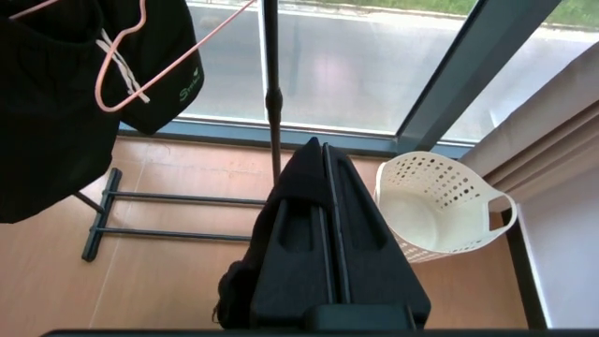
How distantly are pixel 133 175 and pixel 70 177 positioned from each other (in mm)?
759

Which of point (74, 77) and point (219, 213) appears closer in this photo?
point (74, 77)

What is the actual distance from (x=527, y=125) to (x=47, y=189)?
4.017 feet

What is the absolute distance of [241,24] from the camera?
3.323ft

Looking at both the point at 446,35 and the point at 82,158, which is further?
the point at 446,35

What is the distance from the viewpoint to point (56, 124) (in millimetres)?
518

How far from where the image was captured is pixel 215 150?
144.3 centimetres

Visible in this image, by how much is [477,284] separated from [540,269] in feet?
0.789

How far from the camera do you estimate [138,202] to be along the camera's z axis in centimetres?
131.1

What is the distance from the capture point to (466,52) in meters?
0.915

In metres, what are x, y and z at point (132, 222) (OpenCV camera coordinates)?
(-0.703, 0.228, 1.269)

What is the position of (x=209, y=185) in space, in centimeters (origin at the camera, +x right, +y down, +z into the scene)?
(-40.3, 7.8, 135.9)

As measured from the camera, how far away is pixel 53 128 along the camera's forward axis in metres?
0.522

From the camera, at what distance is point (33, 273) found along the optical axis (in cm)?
115.0

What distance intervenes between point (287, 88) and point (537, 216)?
112.1cm

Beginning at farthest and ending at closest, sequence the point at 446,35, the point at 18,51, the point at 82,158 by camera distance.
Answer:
the point at 446,35, the point at 82,158, the point at 18,51

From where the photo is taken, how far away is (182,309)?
1.112 meters

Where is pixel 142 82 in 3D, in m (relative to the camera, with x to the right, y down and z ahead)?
(-0.326, -0.178, 0.628)

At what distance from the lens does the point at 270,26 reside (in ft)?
1.371

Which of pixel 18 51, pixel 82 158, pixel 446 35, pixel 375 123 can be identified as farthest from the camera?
pixel 375 123

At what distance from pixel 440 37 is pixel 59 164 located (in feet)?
3.642

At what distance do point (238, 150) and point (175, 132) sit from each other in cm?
30.4

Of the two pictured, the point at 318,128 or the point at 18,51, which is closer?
the point at 18,51
